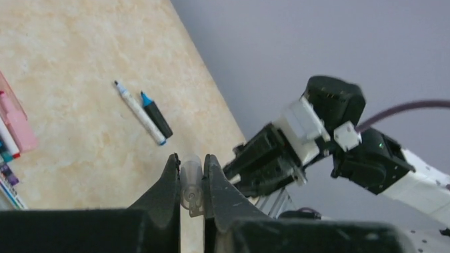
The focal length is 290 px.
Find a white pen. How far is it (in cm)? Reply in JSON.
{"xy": [131, 101], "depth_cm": 50.1}
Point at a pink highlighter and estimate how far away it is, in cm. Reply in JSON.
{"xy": [5, 100], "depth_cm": 34.0}
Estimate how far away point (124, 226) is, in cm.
3.6
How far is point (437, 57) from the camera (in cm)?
61.0
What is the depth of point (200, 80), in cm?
74.4
